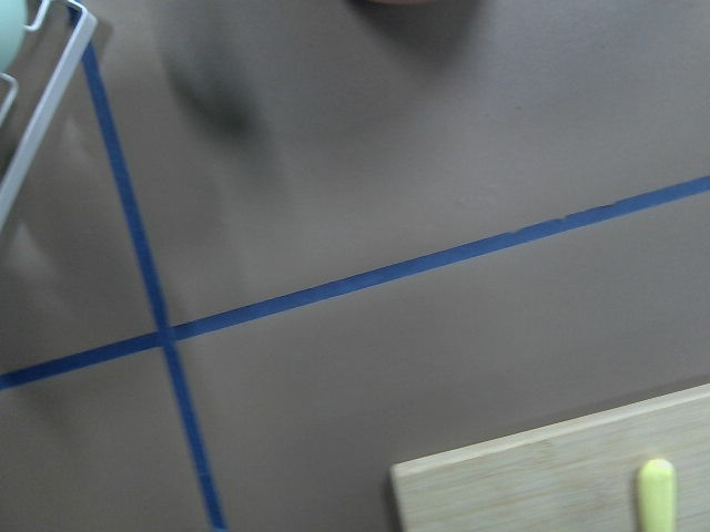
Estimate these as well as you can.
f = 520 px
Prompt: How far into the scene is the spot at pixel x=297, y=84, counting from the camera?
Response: The spot at pixel x=297, y=84 appears at a camera distance of 13.2 in.

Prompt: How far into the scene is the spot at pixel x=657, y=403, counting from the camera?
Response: The spot at pixel x=657, y=403 appears at a camera distance of 12.9 in.

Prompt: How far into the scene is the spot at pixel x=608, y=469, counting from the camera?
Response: The spot at pixel x=608, y=469 appears at a camera distance of 12.8 in.

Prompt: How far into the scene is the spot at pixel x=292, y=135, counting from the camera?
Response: The spot at pixel x=292, y=135 appears at a camera distance of 13.2 in.

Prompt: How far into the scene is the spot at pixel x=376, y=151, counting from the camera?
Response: The spot at pixel x=376, y=151 appears at a camera distance of 13.3 in.

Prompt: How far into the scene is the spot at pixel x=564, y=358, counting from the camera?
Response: The spot at pixel x=564, y=358 appears at a camera distance of 13.4 in.

